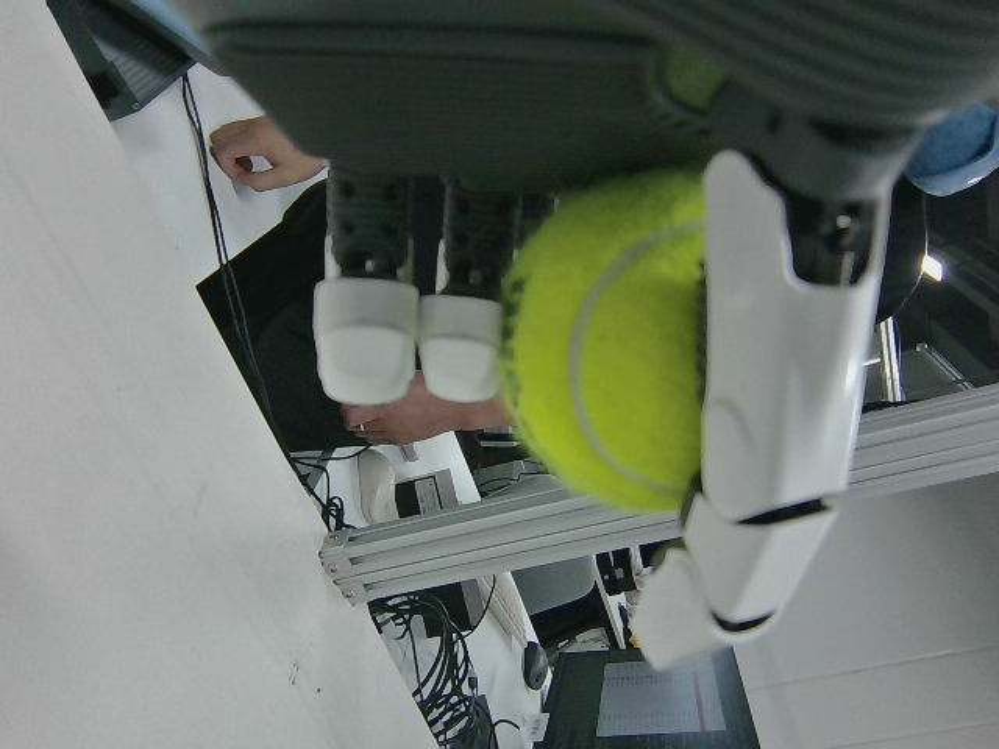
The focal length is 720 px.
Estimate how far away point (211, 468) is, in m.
0.55
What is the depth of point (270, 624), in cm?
57.1
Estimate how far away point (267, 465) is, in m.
0.62
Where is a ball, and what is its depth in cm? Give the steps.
Position in the image: (604, 284)
Endpoints: (602, 498), (604, 182)
Apparent size = sqrt((604 - 602)^2 + (498 - 182)^2) = 316 px
Real size ≈ 4.9 cm
Distance from the camera = focal length * real size / apparent size = 720 * 4.9 / 316 = 11.2 cm
